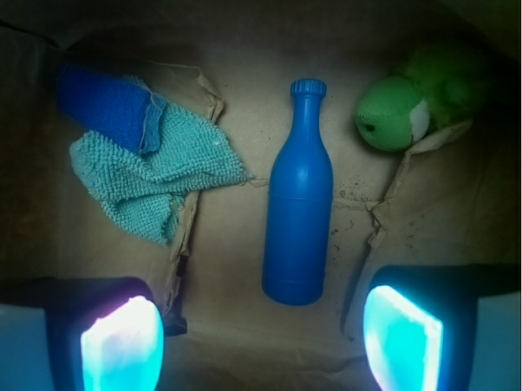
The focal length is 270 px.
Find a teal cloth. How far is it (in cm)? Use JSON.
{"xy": [140, 191], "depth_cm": 14.1}
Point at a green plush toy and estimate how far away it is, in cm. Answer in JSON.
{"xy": [443, 85], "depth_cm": 11.2}
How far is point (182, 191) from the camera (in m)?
0.151
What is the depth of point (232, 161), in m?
0.146
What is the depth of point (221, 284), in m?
0.157
